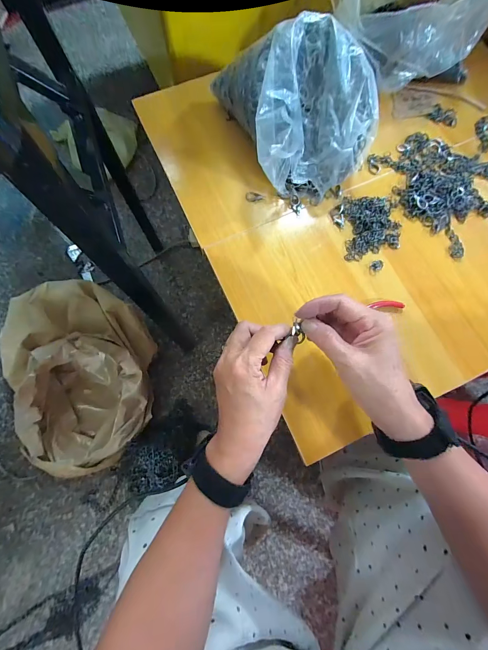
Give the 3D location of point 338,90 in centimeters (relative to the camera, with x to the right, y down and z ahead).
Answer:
(11.5, -28.5, 35.3)

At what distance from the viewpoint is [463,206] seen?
40.5 centimetres

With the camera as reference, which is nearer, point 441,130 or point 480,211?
point 480,211

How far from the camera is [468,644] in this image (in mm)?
288

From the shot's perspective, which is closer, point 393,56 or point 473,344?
point 473,344

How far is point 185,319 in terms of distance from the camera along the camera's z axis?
89.1cm

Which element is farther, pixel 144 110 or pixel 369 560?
pixel 144 110

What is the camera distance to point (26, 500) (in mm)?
748

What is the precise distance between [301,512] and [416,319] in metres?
0.62

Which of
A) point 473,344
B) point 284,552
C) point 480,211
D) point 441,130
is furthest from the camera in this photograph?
point 284,552

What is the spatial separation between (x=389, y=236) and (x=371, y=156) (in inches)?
5.39

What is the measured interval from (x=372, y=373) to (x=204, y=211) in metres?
0.30

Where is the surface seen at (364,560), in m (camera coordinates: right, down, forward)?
(0.172, 0.337, 0.418)

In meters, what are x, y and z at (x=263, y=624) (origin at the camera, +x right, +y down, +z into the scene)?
(0.022, 0.338, 0.330)

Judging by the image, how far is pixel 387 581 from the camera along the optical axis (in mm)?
366

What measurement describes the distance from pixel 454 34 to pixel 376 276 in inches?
14.95

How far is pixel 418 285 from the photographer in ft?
1.24

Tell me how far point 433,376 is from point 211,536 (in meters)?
0.30

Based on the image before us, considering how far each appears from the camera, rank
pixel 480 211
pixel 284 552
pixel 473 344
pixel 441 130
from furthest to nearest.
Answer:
1. pixel 284 552
2. pixel 441 130
3. pixel 480 211
4. pixel 473 344

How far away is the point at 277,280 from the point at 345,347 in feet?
0.49

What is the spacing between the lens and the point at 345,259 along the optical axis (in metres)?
0.39

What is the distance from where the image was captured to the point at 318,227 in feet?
1.31

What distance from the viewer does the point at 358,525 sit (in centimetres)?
44.9
